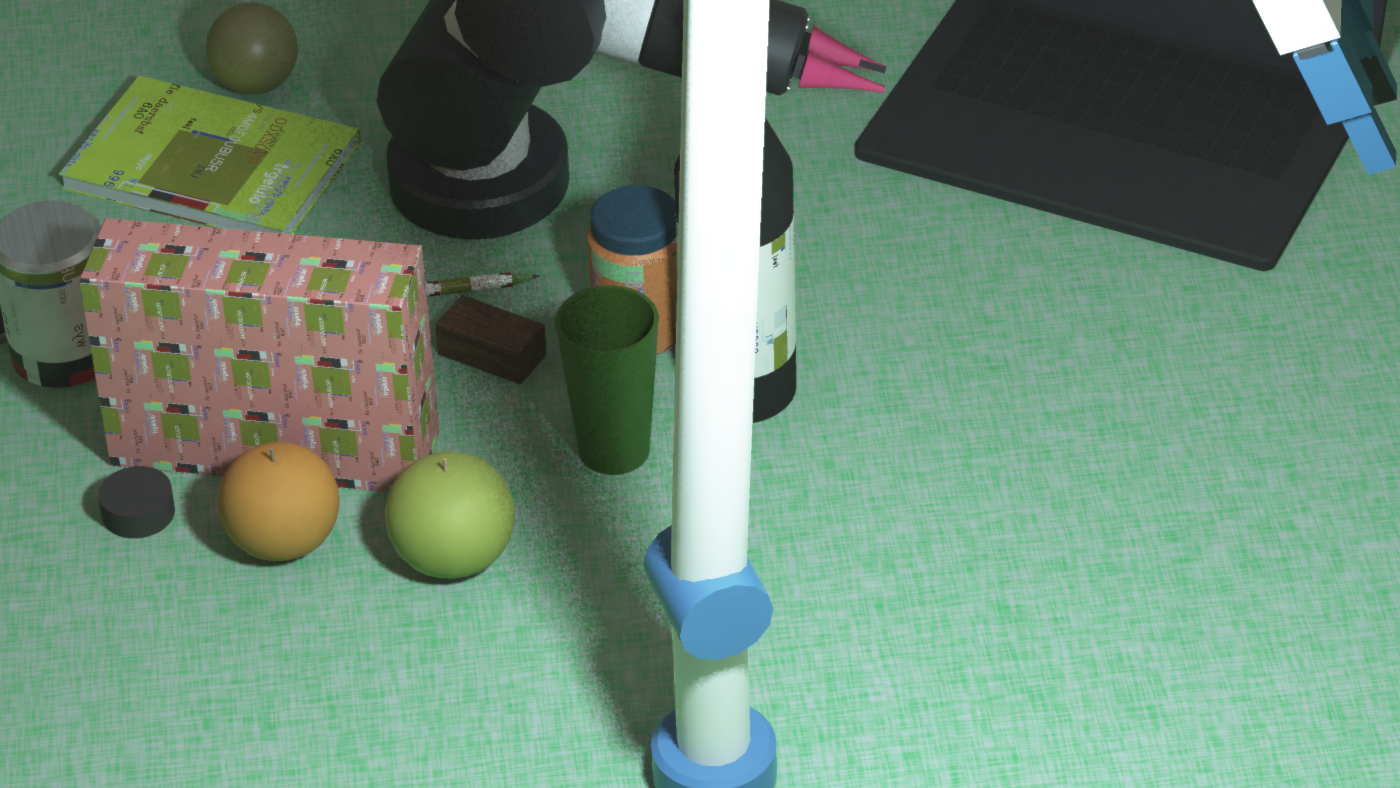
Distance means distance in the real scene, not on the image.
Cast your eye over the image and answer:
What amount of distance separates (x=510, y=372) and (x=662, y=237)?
14.2 centimetres

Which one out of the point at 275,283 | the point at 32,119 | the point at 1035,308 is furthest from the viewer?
the point at 32,119

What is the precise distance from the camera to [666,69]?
2741 mm

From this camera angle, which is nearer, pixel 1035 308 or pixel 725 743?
pixel 725 743

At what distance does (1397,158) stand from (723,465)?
0.811 metres

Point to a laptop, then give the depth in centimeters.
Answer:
(1118,119), 295.4 centimeters

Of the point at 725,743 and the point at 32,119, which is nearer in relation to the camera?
the point at 725,743

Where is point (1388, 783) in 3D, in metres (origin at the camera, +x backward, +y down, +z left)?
(-2.493, 0.234, -0.413)

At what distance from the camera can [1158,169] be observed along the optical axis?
291.1 cm

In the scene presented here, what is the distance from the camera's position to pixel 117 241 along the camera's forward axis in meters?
2.648

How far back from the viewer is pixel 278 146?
295.4cm

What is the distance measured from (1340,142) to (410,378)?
28.29 inches

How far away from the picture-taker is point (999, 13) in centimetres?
304.8

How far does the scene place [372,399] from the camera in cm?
265.1

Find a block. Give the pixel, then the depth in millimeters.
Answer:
(491, 339), 2770 millimeters

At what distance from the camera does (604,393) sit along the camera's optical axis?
8.711ft

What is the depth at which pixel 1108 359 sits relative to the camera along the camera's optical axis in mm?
2783

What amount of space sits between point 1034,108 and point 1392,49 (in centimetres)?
27.6

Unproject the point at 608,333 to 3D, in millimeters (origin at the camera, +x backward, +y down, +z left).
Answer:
(-2697, -39, 59)
